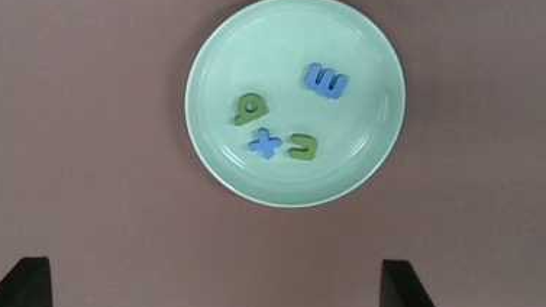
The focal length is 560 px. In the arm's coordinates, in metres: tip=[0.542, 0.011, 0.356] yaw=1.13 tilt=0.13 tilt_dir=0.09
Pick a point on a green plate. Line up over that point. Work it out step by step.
Green plate: at (335, 123)
Going straight down, the gripper lands at: (213, 70)
Gap right in the picture ≈ 0.114 m
Gap up in the picture ≈ -0.056 m
Picture right, in the arm's axes = (cos(yaw), sin(yaw)) = (cos(1.13), sin(1.13)) = (0.427, 0.904)
Picture up, in the arm's axes = (-sin(yaw), cos(yaw)) = (-0.904, 0.427)
Move = gap right * picture right + gap up * picture up = 0.114 * (0.427, 0.904) + (-0.056) * (-0.904, 0.427) = (0.099, 0.079) m
Goal = tip + move = (0.542, 0.011) + (0.099, 0.079) = (0.641, 0.090) m
Distance to move = sqrt(0.099^2 + 0.079^2) = 0.127 m
Lined up before moving (within 0.02 m)? 0.127 >= 0.02, so no
